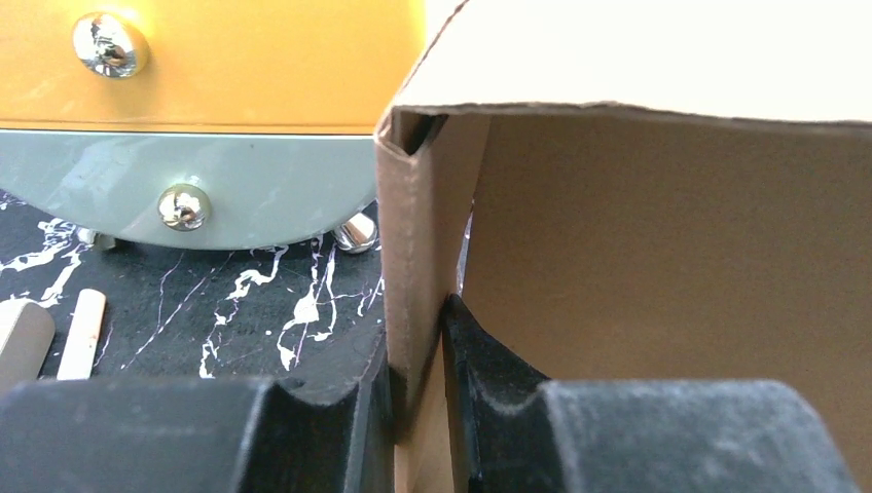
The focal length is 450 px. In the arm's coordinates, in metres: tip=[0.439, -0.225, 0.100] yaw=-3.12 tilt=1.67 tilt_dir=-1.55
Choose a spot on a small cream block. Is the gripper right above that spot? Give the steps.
Small cream block: at (77, 358)
Where the gripper would land: (414, 414)
Error right in the picture: about -0.163 m
Error up in the picture: about 0.020 m
Picture right, in the arm's axes = (cos(yaw), sin(yaw)) = (cos(-3.12), sin(-3.12)) = (-1.000, -0.022)
Picture up, in the arm's axes = (-sin(yaw), cos(yaw)) = (0.022, -1.000)
Move = error right * picture right + error up * picture up = -0.163 * (-1.000, -0.022) + 0.020 * (0.022, -1.000) = (0.163, -0.016) m
Target = tip + move = (0.439, -0.225) + (0.163, -0.016) = (0.602, -0.241) m
Distance to move = sqrt(0.163^2 + (-0.016)^2) = 0.164 m
Lined up (within 0.02 m)? 0.164 >= 0.02, so no
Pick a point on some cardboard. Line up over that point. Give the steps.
Cardboard: at (646, 130)
Where the gripper would land: (414, 414)
Error right in the picture: about 0.067 m
Error up in the picture: about 0.027 m
Picture right, in the arm's axes = (cos(yaw), sin(yaw)) = (cos(-3.12), sin(-3.12)) = (-1.000, -0.022)
Picture up, in the arm's axes = (-sin(yaw), cos(yaw)) = (0.022, -1.000)
Move = error right * picture right + error up * picture up = 0.067 * (-1.000, -0.022) + 0.027 * (0.022, -1.000) = (-0.066, -0.028) m
Target = tip + move = (0.439, -0.225) + (-0.066, -0.028) = (0.373, -0.253) m
Distance to move = sqrt((-0.066)^2 + (-0.028)^2) = 0.072 m
Lined up before the move (within 0.02 m)? 0.072 >= 0.02, so no
